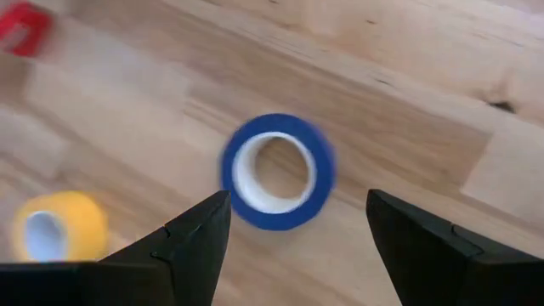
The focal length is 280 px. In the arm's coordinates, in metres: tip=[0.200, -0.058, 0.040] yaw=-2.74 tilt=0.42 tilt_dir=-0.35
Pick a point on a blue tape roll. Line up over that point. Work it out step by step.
Blue tape roll: at (276, 213)
Spot straight below the gripper: (316, 185)
Offset right in the picture: about -0.021 m
Offset up in the picture: about -0.016 m
Picture right, in the arm's axes = (cos(yaw), sin(yaw)) = (cos(-2.74), sin(-2.74)) = (-0.920, -0.391)
Picture up, in the arm's axes = (-sin(yaw), cos(yaw)) = (0.391, -0.920)
Move = offset right * picture right + offset up * picture up = -0.021 * (-0.920, -0.391) + (-0.016) * (0.391, -0.920) = (0.013, 0.023) m
Target = tip + move = (0.200, -0.058) + (0.013, 0.023) = (0.213, -0.035) m
Distance to move = sqrt(0.013^2 + 0.023^2) = 0.026 m
Already lined up (within 0.02 m)? 0.026 >= 0.02, so no
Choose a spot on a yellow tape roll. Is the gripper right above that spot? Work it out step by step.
Yellow tape roll: at (61, 221)
Spot straight below the gripper: (316, 185)
Offset right in the picture: about -0.178 m
Offset up in the picture: about -0.036 m
Picture right, in the arm's axes = (cos(yaw), sin(yaw)) = (cos(-2.74), sin(-2.74)) = (-0.920, -0.391)
Picture up, in the arm's axes = (-sin(yaw), cos(yaw)) = (0.391, -0.920)
Move = offset right * picture right + offset up * picture up = -0.178 * (-0.920, -0.391) + (-0.036) * (0.391, -0.920) = (0.150, 0.103) m
Target = tip + move = (0.200, -0.058) + (0.150, 0.103) = (0.350, 0.045) m
Distance to move = sqrt(0.150^2 + 0.103^2) = 0.182 m
Lined up (within 0.02 m)? 0.182 >= 0.02, so no
